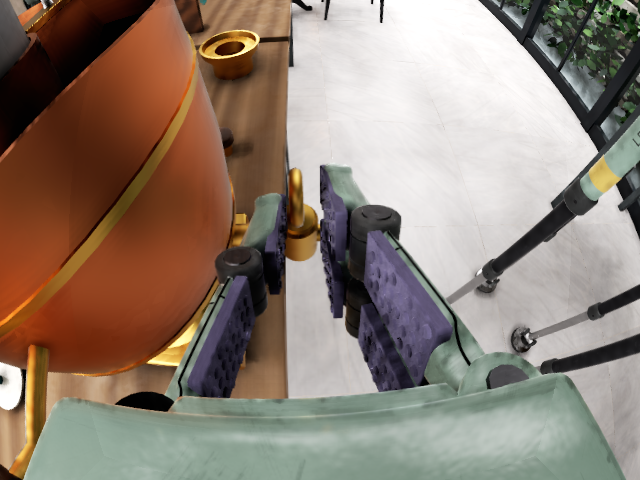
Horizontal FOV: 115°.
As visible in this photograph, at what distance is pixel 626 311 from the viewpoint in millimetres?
1030

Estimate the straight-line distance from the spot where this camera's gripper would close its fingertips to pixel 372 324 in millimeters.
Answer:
54

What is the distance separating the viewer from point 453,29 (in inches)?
80.13

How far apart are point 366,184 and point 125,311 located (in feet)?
4.053

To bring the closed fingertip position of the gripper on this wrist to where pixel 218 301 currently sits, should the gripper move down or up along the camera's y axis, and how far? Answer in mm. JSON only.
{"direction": "down", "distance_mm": 20}

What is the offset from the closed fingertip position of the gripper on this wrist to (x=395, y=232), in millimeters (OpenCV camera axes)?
(27, 2, -43)

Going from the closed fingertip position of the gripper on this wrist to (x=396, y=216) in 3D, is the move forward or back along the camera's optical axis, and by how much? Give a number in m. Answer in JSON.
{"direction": "back", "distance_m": 0.041}

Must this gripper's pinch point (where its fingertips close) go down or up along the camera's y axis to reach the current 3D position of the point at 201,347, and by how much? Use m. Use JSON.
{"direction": "down", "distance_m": 0.029}

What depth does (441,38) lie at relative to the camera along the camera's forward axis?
193.0cm

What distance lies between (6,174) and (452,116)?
5.809 ft

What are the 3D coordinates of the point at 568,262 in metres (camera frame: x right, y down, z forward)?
(1.128, 0.102, 1.143)

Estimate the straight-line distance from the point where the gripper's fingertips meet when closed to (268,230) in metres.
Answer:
0.024

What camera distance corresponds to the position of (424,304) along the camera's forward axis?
59 mm

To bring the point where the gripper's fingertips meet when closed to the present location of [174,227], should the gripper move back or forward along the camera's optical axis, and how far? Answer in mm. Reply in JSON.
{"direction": "back", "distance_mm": 26}

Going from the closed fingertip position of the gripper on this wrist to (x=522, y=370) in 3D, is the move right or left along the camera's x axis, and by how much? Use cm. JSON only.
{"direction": "right", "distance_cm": 3.9}

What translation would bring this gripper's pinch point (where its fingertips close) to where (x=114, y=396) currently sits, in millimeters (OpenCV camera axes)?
(-201, 163, 119)

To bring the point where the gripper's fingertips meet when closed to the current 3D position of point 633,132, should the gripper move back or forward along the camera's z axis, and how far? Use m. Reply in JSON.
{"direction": "forward", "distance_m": 0.126}

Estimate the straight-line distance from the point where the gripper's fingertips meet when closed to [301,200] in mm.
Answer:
22

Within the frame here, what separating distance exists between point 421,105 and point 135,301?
1715 mm

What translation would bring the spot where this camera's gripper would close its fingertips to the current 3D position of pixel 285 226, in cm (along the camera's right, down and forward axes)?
(-0.8, -0.1, 0.5)
